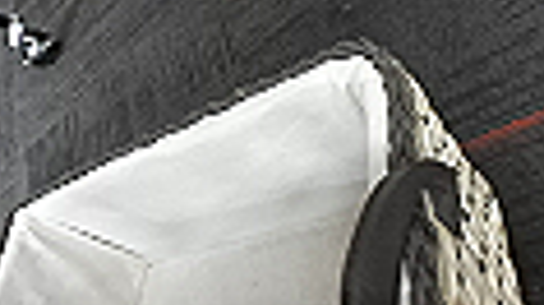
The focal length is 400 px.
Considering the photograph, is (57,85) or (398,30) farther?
(57,85)

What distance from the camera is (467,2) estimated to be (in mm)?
360

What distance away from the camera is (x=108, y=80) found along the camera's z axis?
73.6 cm

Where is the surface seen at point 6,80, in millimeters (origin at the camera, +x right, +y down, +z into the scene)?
(-668, -180, 1039)

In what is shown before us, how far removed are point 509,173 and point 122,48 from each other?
0.635 m

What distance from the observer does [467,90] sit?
350 millimetres

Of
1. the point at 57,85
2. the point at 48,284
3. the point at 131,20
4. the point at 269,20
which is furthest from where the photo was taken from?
the point at 57,85

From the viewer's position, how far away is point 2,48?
1080 millimetres

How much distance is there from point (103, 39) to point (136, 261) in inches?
19.00

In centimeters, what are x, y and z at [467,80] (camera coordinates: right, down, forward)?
(17.3, -6.3, 35.1)

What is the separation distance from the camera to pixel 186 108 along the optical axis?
1.942ft

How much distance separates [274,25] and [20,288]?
0.391 m

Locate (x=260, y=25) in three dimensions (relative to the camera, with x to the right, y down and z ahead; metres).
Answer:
(-0.014, -0.162, 0.520)

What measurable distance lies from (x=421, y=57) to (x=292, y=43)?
0.525 ft

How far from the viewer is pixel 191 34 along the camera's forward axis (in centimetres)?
60.5

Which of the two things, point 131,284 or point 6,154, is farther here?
point 6,154

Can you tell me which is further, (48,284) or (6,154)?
(6,154)

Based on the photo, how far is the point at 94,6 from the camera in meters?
0.798

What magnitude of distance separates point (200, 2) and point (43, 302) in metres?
0.437

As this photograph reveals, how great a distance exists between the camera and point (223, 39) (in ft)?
1.843

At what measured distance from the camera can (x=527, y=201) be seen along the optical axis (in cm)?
31.1

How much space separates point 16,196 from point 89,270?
0.650m

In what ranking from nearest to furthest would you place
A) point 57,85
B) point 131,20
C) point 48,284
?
point 48,284 < point 131,20 < point 57,85
